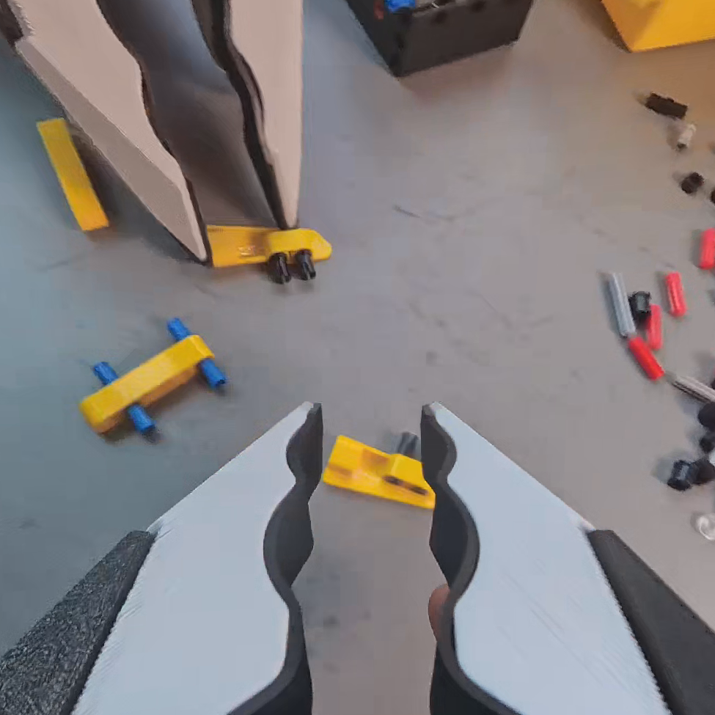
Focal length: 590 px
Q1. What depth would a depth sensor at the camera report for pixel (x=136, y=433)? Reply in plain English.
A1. Estimated at 17.0 cm.

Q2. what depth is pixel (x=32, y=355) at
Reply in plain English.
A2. About 17.7 cm.

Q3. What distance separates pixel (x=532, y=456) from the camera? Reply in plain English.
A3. It's roughly 18.4 cm from the lens.

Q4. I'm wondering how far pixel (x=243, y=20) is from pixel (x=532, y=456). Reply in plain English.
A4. Roughly 14.4 cm.

